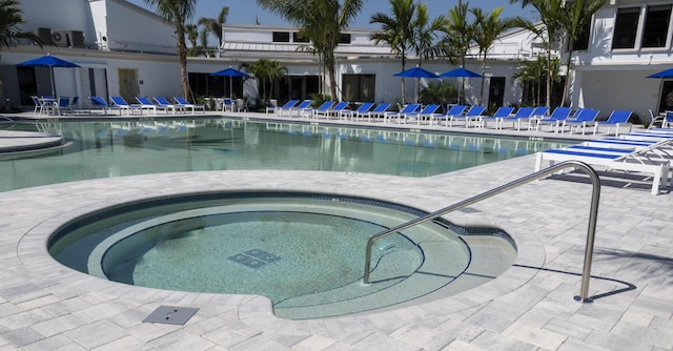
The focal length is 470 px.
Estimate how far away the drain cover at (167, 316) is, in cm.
324.4
